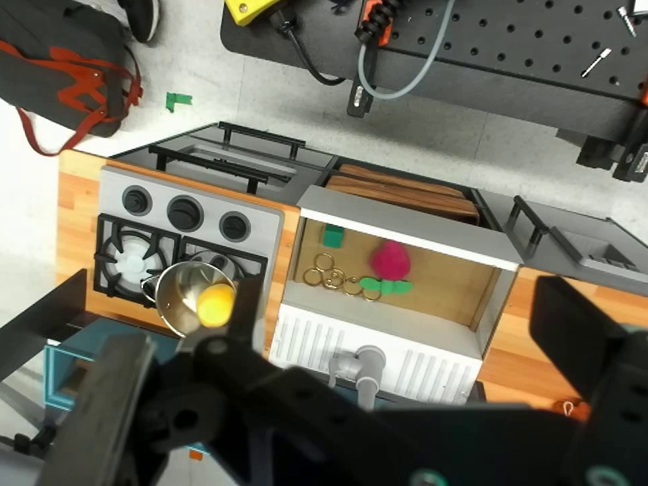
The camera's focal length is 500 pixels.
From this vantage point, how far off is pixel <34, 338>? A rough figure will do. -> 79 centimetres
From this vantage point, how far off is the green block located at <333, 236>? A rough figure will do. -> 84 centimetres
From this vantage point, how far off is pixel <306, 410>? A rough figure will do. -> 9 centimetres
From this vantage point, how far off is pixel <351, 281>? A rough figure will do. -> 87 centimetres
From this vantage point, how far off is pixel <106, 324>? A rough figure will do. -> 87 centimetres
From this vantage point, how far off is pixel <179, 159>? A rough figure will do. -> 86 centimetres
